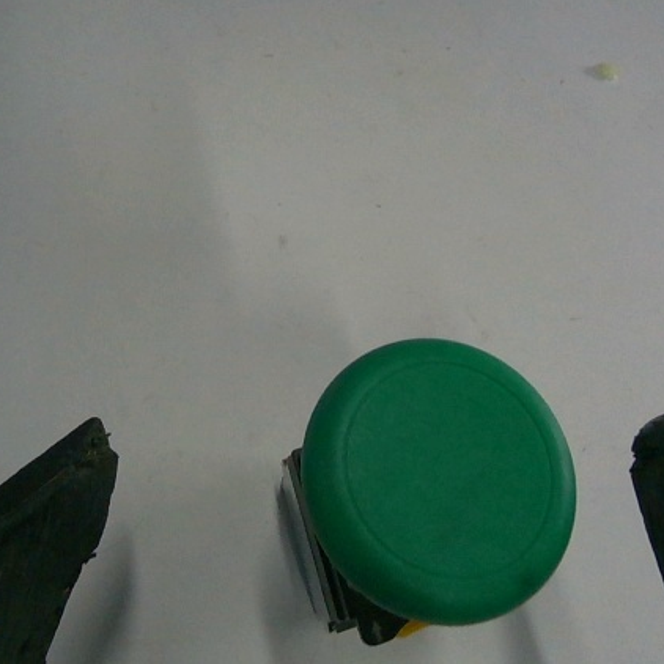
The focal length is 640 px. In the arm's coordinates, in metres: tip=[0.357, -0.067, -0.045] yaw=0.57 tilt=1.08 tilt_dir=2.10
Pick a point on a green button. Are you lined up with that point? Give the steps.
Green button: pixel (439, 480)
Spot straight below the gripper: (371, 440)
Gap right in the image ≈ 0.006 m
Gap up in the image ≈ -0.011 m
Image right, in the arm's axes = (cos(yaw), sin(yaw)) = (cos(0.57), sin(0.57)) = (0.842, 0.540)
Image up, in the arm's axes = (-sin(yaw), cos(yaw)) = (-0.540, 0.842)
Move = gap right × image right + gap up × image up = 0.006 × (0.842, 0.540) + (-0.011) × (-0.540, 0.842) = (0.011, -0.006) m
Target = tip + move = (0.357, -0.067) + (0.011, -0.006) = (0.368, -0.073) m
Distance to move = √(0.011² + (-0.006)²) = 0.013 m
Lined up (within 0.02 m)? 0.013 < 0.02, so yes
